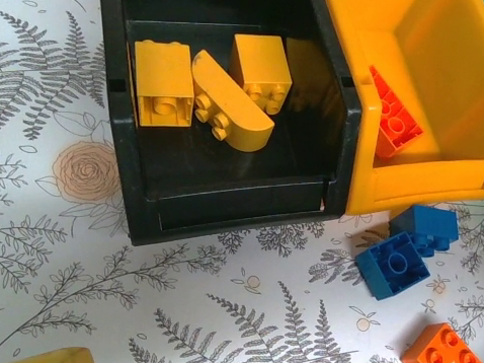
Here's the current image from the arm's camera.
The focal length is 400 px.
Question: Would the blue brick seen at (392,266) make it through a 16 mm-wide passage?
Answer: No

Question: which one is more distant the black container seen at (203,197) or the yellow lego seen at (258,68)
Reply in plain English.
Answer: Of the black container seen at (203,197) and the yellow lego seen at (258,68), the one farther from the camera is the yellow lego.

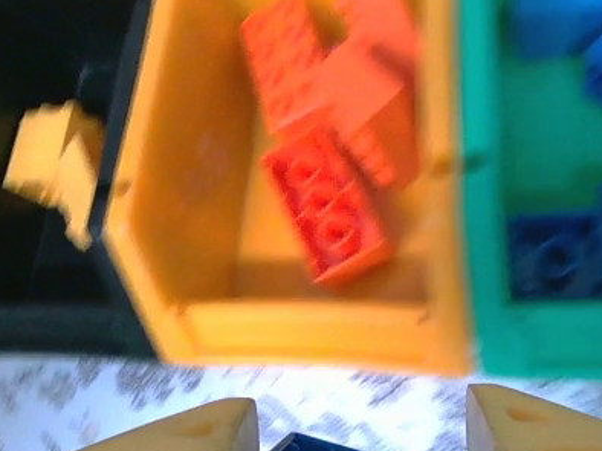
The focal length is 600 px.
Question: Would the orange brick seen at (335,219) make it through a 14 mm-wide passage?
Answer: No

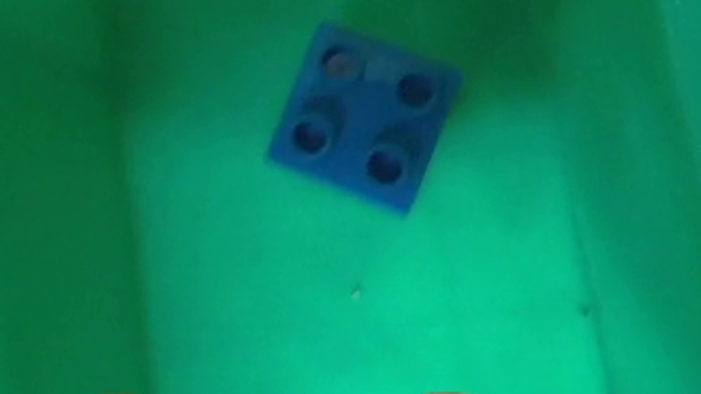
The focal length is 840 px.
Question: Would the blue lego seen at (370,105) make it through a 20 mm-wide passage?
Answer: No

